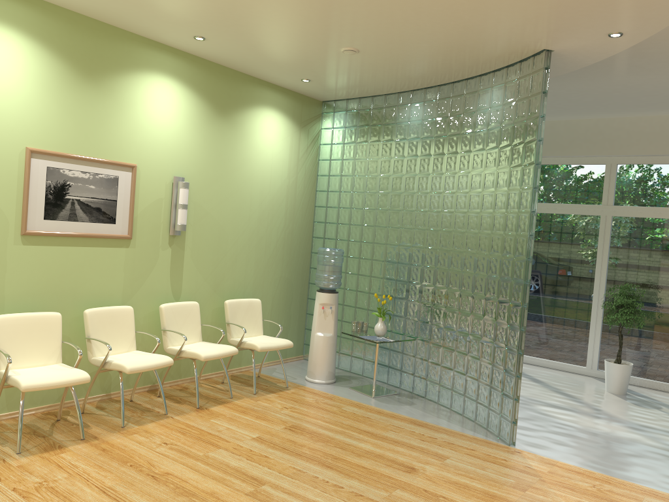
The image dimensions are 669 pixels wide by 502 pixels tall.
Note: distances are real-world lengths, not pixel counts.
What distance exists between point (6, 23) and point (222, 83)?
2164 mm

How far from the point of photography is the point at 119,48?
5.15 meters

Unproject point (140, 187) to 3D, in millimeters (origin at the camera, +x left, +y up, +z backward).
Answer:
(1824, 598, -5437)

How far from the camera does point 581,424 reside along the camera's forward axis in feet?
18.7

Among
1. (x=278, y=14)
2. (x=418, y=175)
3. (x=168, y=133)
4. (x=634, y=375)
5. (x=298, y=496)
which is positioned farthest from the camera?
(x=634, y=375)

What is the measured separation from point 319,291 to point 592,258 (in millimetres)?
4016

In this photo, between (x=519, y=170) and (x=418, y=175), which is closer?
(x=519, y=170)

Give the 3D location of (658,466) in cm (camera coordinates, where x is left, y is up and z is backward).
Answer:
(-265, -176, -475)

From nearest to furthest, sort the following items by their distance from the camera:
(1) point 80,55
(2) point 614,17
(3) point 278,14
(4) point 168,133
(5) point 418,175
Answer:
(2) point 614,17 < (3) point 278,14 < (1) point 80,55 < (4) point 168,133 < (5) point 418,175

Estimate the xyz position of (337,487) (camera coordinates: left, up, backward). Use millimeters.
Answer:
(-20, -1586, -3879)

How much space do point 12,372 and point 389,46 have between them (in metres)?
3.98

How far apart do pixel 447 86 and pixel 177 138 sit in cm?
285

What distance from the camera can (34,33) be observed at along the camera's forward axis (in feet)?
15.0

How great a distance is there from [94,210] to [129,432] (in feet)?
6.32

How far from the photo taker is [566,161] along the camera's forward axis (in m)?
8.17

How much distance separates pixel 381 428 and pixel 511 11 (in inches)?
139

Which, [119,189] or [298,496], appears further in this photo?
[119,189]

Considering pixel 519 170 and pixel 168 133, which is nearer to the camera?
pixel 519 170

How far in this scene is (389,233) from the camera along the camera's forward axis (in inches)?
264

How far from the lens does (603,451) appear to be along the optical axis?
5.00 meters

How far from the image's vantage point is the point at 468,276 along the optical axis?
5.71 meters

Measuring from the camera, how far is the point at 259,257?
6.79 meters

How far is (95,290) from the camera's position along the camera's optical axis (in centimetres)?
517
